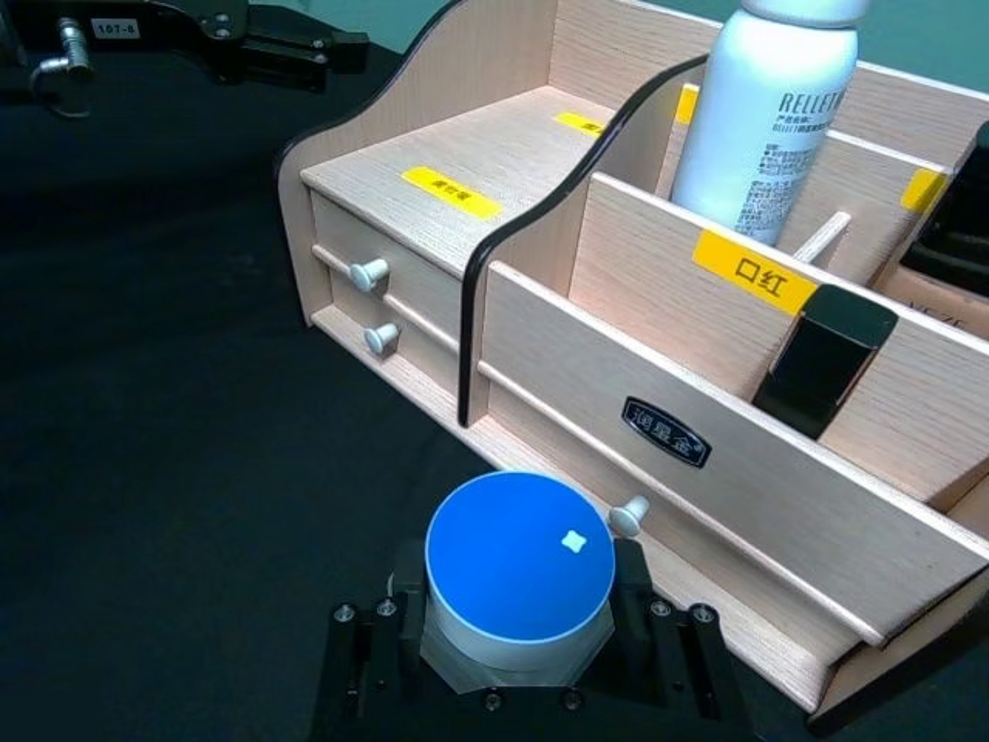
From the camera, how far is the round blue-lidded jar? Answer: Depth: 149 millimetres.
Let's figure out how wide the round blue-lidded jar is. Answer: That'd be about 46 millimetres.
